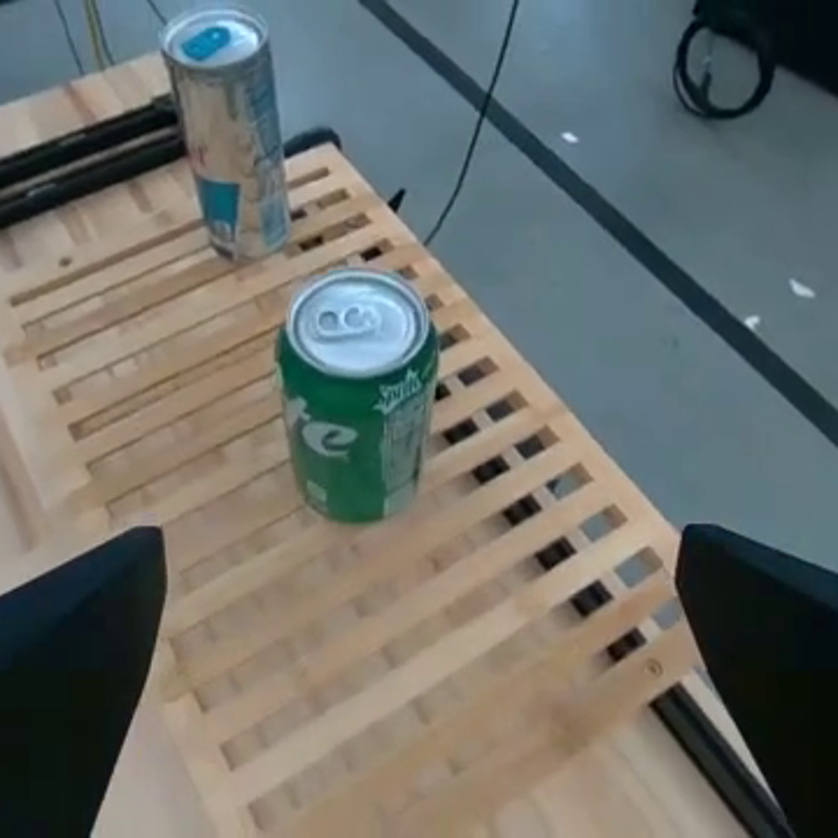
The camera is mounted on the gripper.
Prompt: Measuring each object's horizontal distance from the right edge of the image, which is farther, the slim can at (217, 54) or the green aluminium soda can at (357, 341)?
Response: the slim can

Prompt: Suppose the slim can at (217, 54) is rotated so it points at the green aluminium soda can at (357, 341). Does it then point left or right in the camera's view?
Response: right

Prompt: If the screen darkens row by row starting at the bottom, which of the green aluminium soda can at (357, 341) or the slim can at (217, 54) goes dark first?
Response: the green aluminium soda can

